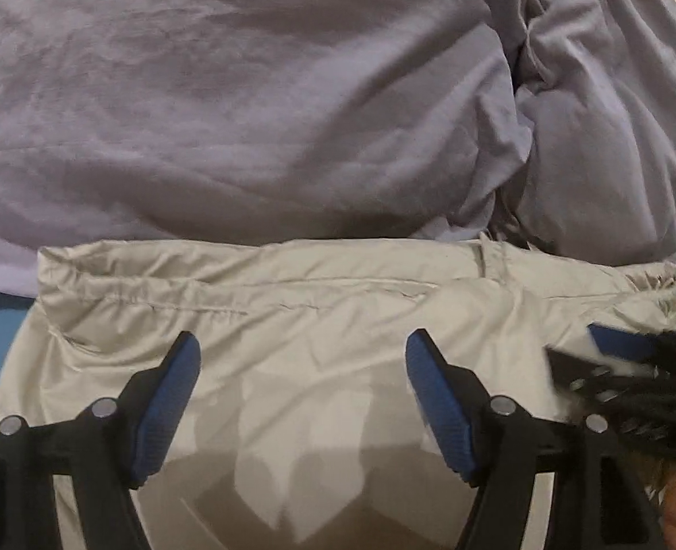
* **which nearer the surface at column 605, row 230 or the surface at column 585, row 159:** The surface at column 585, row 159.
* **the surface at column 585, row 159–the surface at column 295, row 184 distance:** 23.5 cm.
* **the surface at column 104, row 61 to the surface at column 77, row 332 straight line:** 15.3 cm.
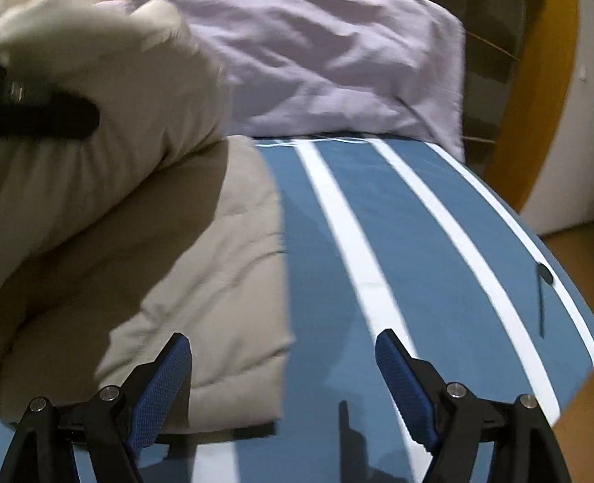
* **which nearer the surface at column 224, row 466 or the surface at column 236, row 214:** The surface at column 224, row 466.
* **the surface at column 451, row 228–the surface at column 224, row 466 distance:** 30.5 cm.
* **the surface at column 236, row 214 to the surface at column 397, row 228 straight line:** 17.0 cm.
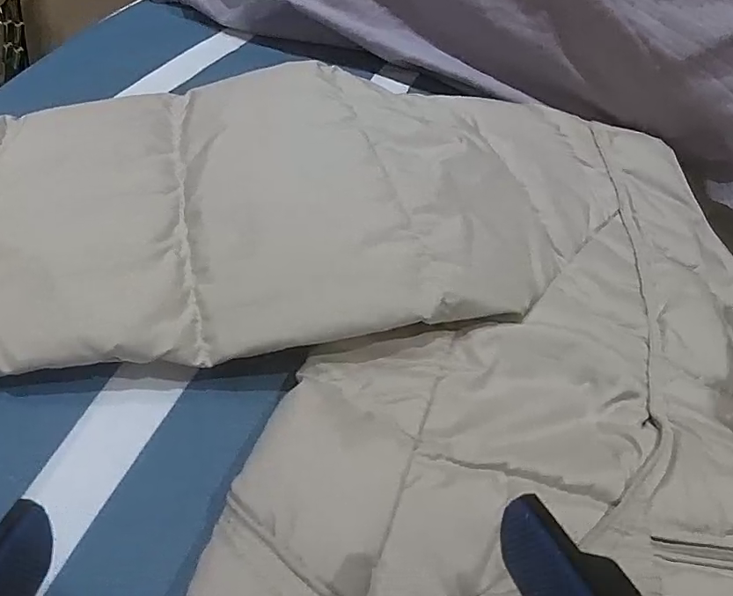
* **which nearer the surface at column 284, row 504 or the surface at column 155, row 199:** The surface at column 284, row 504.
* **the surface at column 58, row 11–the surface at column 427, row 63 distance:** 62.6 cm.
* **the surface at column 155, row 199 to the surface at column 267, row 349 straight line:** 9.3 cm.
